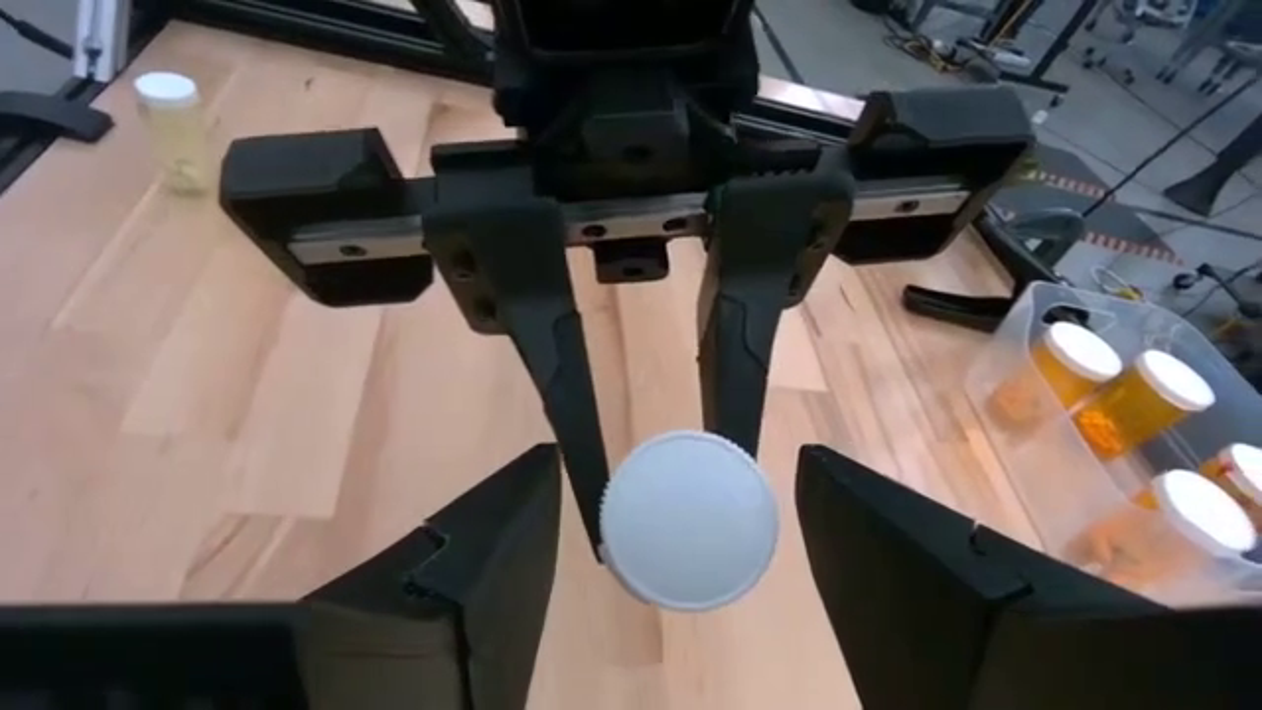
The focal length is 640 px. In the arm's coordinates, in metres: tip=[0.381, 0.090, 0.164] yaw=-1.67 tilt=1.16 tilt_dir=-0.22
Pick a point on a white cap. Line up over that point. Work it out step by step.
White cap: pixel (687, 517)
Where the gripper would land: (692, 467)
Gap right in the image ≈ -0.004 m
Gap up in the image ≈ -0.013 m
Image right, in the arm's axes = (cos(yaw), sin(yaw)) = (cos(-1.67), sin(-1.67)) = (-0.099, -0.995)
Image up, in the arm's axes = (-sin(yaw), cos(yaw)) = (0.995, -0.099)
Move = gap right * image right + gap up * image up = -0.004 * (-0.099, -0.995) + (-0.013) * (0.995, -0.099) = (-0.013, 0.005) m
Goal = tip + move = (0.381, 0.090) + (-0.013, 0.005) = (0.368, 0.095) m
Distance to move = sqrt((-0.013)^2 + 0.005^2) = 0.014 m
Lined up already (within 0.02 m)? 0.014 < 0.02, so yes
